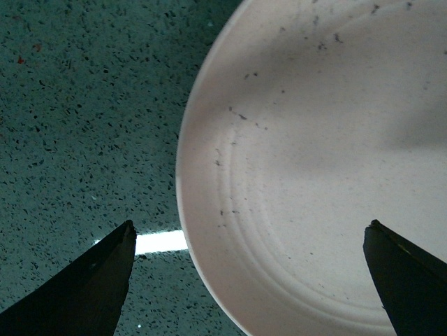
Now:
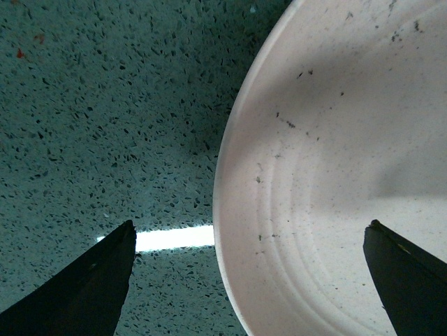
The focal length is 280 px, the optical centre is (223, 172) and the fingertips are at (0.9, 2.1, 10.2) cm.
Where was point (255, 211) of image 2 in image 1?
[216, 189]
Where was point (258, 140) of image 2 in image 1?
[215, 130]
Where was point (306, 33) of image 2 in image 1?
[248, 44]
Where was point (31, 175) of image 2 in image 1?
[29, 163]
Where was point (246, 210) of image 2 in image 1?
[208, 188]
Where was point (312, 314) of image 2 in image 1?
[270, 281]
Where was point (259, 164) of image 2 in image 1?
[217, 149]
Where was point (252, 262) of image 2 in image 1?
[215, 233]
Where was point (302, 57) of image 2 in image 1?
[247, 62]
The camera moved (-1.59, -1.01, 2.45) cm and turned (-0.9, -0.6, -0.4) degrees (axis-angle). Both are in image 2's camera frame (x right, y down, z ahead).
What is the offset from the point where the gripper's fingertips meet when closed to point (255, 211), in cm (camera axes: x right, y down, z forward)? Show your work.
In image 1: (216, 189)
Lens distortion: small
Corrected for the turn = (216, 189) rotated by (0.9, 0.6, 0.4) degrees = (219, 185)
Disparity in x = 219 - 255 = -36 px
Pixels from centre = 219 - 223 = -4 px
Depth = (focal length * move right - pixels from centre * move ahead) / disparity = (280 * (-1.59) - (-4) * 2.45) / (-36) = (-445.2 - (-9.8)) / (-36) = -435.4 / (-36) = 12.1 cm
Right of the camera = (x - centre x) * depth / focal length = (255 - 223) * 12.1 / 280 = 1.4 cm
Down from the camera = (y - centre y) * depth / focal length = (211 - 172) * 12.1 / 280 = 1.7 cm
From the fingertips = (right, down, depth) - fingertips = (1.4, 1.7, 12.1) - (0.9, 2.1, 10.2) = (0.5, -0.4, 1.9) cm
Would the fingertips close on that exact spot? no
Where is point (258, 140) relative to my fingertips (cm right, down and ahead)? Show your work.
In image 1: (215, 130)
Lens distortion: small
Corrected for the turn = (215, 130) rotated by (0.9, 0.6, 0.4) degrees = (218, 125)
Disparity in x = 218 - 258 = -40 px
Pixels from centre = 218 - 223 = -5 px
Depth = (focal length * move right - pixels from centre * move ahead) / disparity = (280 * (-1.59) - (-5) * 2.45) / (-40) = (-445.2 - (-12.25)) / (-40) = -432.95 / (-40) = 10.8 cm
Right of the camera = (x - centre x) * depth / focal length = (258 - 223) * 10.8 / 280 = 1.4 cm
Down from the camera = (y - centre y) * depth / focal length = (140 - 172) * 10.8 / 280 = -1.2 cm
From the fingertips = (right, down, depth) - fingertips = (1.4, -1.2, 10.8) - (0.9, 2.1, 10.2) = (0.5, -3.3, 0.6) cm
Would the fingertips close on that exact spot? no
